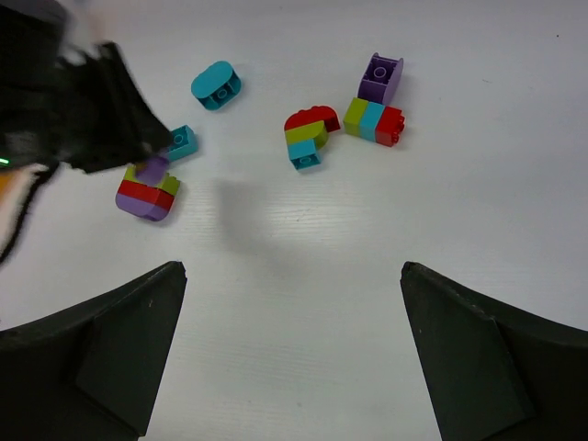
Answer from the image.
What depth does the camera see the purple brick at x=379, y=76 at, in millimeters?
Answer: 413 mm
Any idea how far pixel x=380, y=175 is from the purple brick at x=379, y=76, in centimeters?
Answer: 11.4 cm
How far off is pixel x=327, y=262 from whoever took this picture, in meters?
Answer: 0.398 m
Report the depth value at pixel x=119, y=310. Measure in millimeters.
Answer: 98 mm
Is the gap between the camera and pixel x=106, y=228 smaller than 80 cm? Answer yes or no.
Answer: Yes
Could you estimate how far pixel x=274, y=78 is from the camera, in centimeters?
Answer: 48.1 cm
